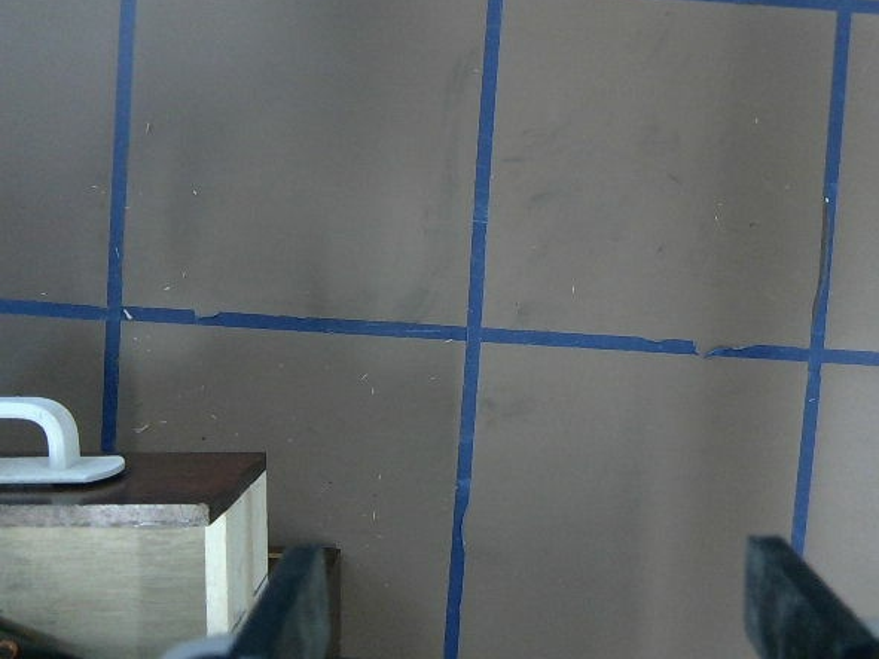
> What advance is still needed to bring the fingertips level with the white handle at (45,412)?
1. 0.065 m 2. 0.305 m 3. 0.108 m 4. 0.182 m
4
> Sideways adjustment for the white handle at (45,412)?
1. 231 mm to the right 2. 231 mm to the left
2
